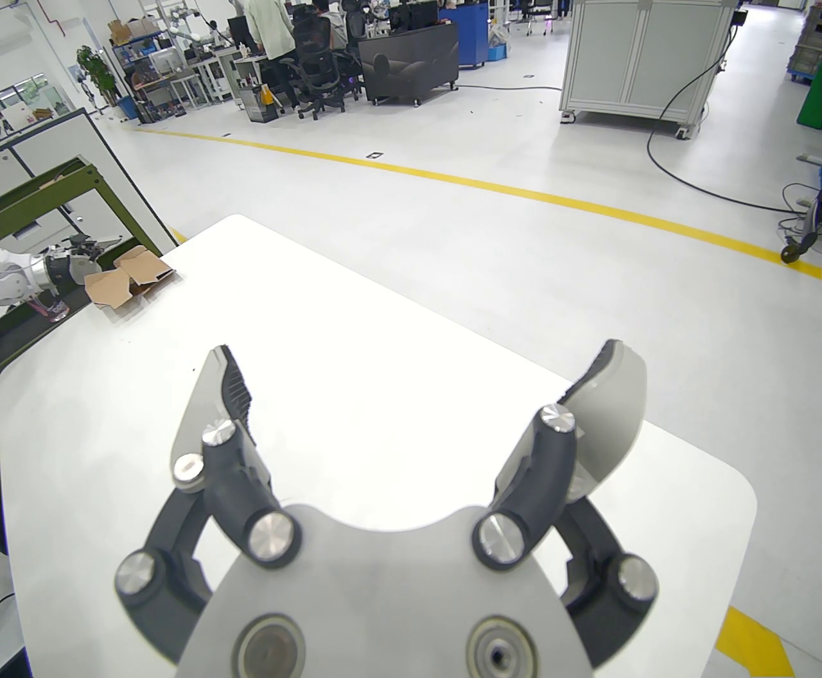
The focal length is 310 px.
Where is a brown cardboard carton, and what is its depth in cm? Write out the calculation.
Location: (138, 271)
Opposite edges: (91, 298), (158, 258)
Apparent size = sqrt((158 - 91)**2 + (298 - 258)**2) = 78 px
Actual size ~ 13.8 cm
Distance = focal length * actual size / apparent size = 310 * 13.8 / 78 = 54.8 cm
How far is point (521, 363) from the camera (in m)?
0.371
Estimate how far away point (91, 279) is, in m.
0.568
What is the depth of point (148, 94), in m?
2.634
